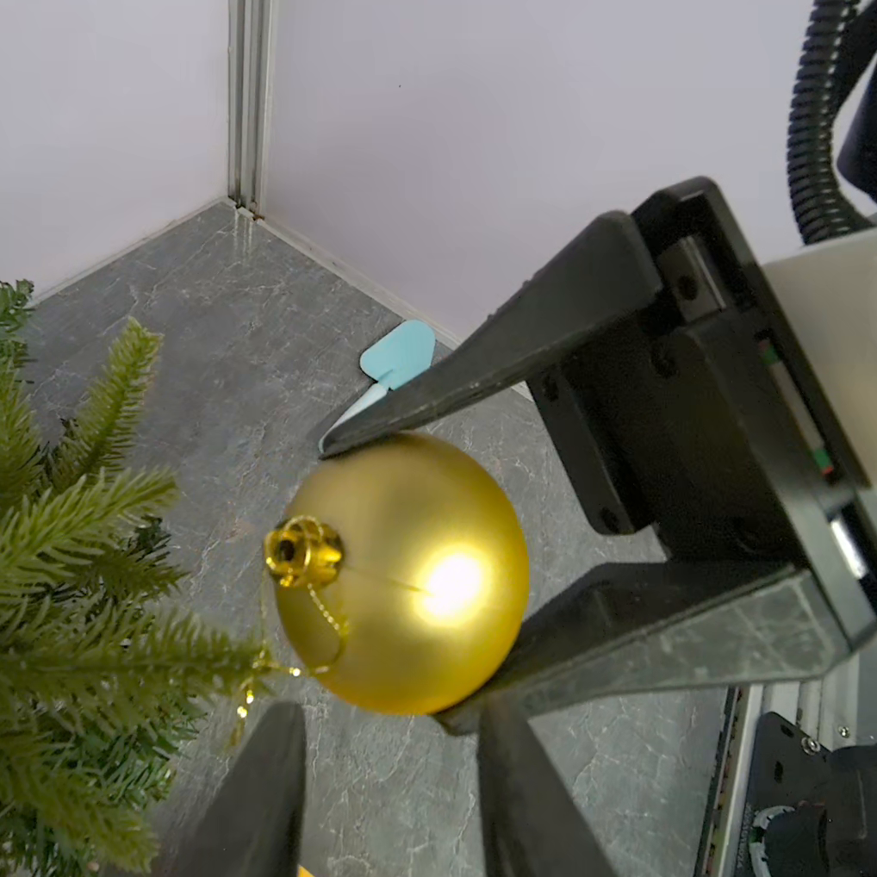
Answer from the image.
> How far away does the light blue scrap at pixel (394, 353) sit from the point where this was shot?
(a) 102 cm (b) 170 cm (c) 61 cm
c
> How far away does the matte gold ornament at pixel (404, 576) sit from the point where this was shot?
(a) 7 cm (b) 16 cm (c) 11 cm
c
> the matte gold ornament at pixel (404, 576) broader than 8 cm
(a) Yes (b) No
b
